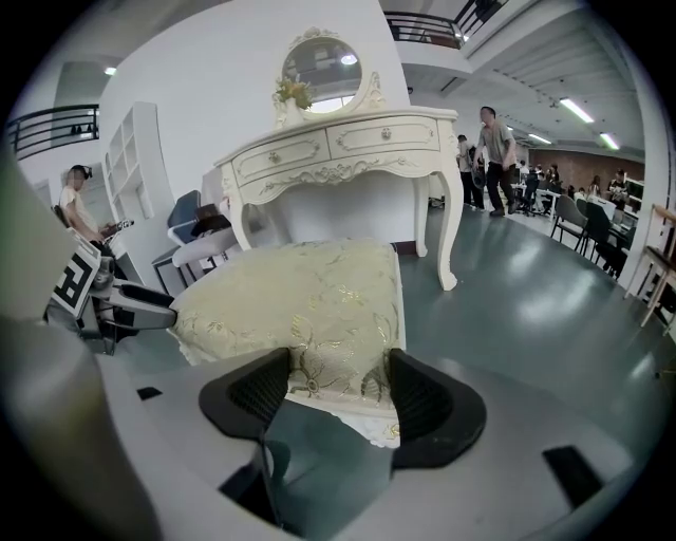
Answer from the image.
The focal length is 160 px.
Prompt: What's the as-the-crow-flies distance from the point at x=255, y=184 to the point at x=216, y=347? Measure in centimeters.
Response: 62.7cm.

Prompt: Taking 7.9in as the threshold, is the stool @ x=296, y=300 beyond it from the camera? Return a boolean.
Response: False

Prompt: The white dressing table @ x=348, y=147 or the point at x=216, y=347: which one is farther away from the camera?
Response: The white dressing table @ x=348, y=147.

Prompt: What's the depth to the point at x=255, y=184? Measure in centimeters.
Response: 53.1cm.

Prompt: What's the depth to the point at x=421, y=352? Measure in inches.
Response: 19.0in.

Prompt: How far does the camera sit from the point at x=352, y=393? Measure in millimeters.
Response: 81mm.

